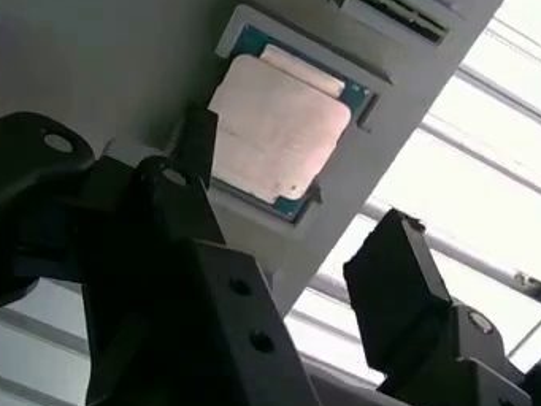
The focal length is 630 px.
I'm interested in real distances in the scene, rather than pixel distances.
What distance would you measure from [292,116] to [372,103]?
0.026 meters

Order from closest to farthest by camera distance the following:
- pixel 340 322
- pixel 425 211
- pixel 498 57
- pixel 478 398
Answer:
pixel 478 398 < pixel 498 57 < pixel 425 211 < pixel 340 322

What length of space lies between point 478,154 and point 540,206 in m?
0.035

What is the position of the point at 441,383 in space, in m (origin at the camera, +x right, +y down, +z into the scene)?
(0.028, 0.029, 0.102)

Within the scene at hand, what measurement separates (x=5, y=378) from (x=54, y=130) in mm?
214

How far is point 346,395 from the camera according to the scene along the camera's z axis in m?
0.086

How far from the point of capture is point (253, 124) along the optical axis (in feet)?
0.673

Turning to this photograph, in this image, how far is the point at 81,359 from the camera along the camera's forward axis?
0.907 feet

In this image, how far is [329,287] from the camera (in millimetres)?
260

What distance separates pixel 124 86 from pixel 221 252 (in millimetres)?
138

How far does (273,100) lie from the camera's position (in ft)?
0.662

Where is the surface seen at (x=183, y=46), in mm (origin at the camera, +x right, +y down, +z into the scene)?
(-29, -52, 208)

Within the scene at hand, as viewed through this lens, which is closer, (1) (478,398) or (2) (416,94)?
(1) (478,398)

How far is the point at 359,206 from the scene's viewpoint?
9.30 inches

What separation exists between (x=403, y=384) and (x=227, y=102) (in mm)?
116

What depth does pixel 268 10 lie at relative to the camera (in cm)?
20.3

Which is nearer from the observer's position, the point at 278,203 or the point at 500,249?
the point at 278,203

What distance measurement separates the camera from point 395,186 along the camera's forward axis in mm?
239

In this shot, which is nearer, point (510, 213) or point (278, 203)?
point (278, 203)

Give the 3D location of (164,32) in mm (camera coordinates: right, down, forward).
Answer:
(-35, -56, 206)

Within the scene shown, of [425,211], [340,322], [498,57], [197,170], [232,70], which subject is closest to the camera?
[197,170]

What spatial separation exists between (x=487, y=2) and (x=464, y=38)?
0.013m

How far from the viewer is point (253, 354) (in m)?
0.075
